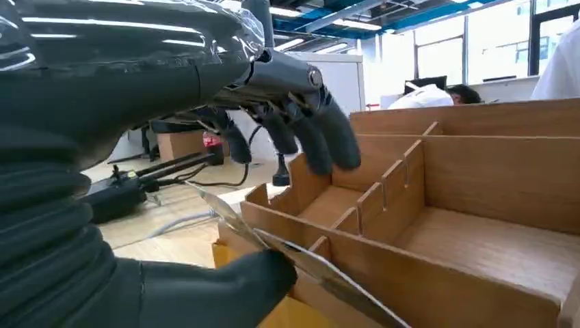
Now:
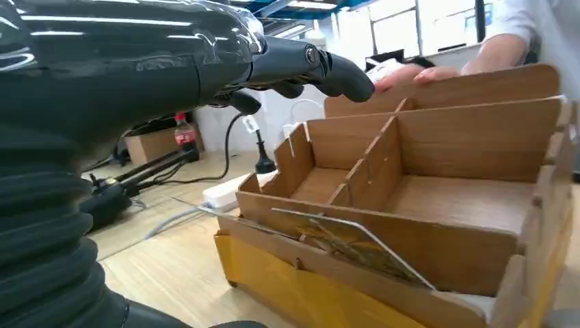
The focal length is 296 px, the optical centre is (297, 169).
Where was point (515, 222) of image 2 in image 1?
[559, 283]
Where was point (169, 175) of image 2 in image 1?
[190, 175]
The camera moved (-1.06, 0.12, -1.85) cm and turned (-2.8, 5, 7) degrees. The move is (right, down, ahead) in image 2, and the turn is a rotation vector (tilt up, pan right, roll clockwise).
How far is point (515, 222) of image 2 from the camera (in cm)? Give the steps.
Same point in image 1: (559, 283)
Lens distortion: small
With the camera's turn undone = (559, 283) rotated by (2.8, -5, -7) degrees = (523, 231)
Disparity in y = 231 - 222 = 9 px, too small to triangulate
Depth ≈ 15.7 cm
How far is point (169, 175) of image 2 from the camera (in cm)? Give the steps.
Same point in image 1: (190, 175)
Lens distortion: small
With the camera's turn undone = (190, 175) rotated by (2.8, -5, -7) degrees = (161, 176)
Disparity in x = 161 - 169 = -8 px, too small to triangulate
Depth ≈ 76.1 cm
